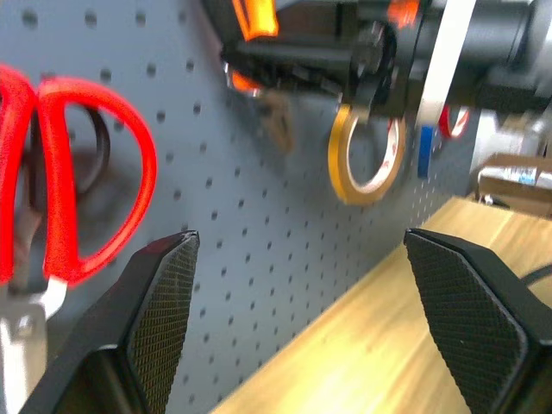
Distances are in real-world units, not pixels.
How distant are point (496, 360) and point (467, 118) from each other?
1.929ft

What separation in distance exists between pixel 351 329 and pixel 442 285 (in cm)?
29.9

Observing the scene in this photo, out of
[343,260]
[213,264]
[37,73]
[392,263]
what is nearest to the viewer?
[37,73]

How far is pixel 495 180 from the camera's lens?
3.777ft

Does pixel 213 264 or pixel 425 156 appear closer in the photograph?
pixel 213 264

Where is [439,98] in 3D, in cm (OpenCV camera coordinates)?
(7.4, -5.0, 15.3)

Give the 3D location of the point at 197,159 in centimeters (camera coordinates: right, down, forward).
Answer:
(-4.6, -3.0, 20.3)

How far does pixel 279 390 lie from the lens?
0.982 ft

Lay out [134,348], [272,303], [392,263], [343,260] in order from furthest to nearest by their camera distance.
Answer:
[392,263]
[343,260]
[272,303]
[134,348]

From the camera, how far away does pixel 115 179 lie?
0.169 m

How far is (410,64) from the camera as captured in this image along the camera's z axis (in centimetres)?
15.2

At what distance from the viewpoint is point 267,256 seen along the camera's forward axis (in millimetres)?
280

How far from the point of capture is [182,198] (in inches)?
8.04

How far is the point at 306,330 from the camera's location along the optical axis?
1.169ft

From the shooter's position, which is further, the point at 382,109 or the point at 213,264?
the point at 213,264

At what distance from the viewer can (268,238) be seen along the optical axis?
0.275 m

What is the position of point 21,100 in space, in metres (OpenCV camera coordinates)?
(-0.088, -0.038, 0.118)

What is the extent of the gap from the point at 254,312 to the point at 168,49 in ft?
0.676

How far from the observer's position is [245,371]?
0.985 feet

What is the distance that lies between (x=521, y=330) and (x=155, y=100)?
0.574ft

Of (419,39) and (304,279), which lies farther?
(304,279)

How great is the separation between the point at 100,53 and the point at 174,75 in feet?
0.124

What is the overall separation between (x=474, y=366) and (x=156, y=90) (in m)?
0.174
